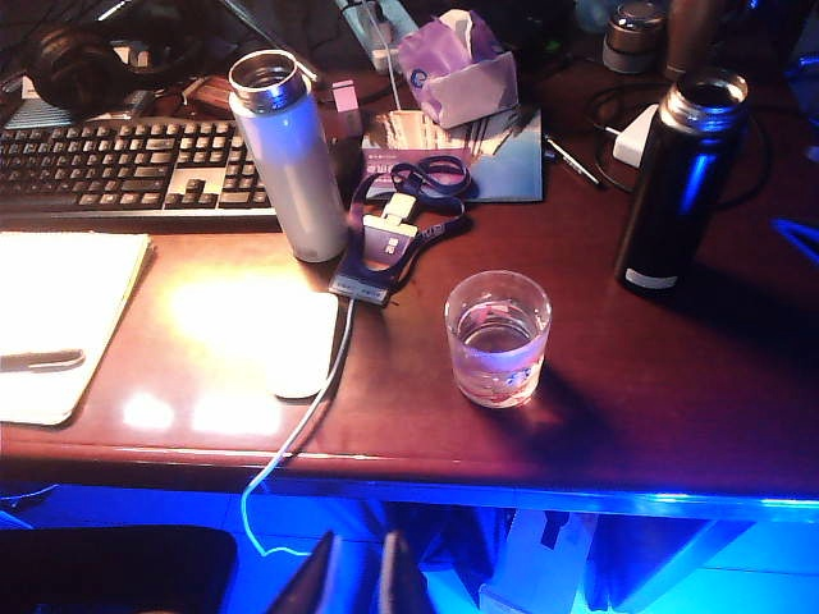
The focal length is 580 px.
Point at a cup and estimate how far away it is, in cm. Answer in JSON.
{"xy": [498, 335], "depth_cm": 46.8}
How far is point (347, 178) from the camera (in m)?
0.649
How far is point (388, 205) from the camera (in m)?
0.626
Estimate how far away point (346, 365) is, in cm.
52.3
